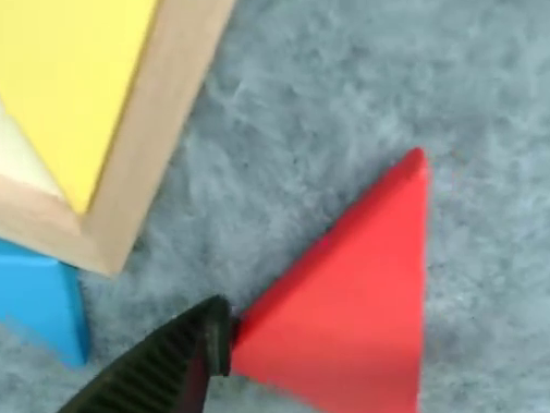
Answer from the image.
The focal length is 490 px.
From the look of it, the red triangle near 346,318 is 4.2 inches from the camera.
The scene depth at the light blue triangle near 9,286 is 4.1 inches.
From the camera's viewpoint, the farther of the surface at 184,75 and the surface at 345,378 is the surface at 345,378.
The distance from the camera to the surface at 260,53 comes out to 3.4 inches.
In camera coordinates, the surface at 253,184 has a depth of 3.9 inches.
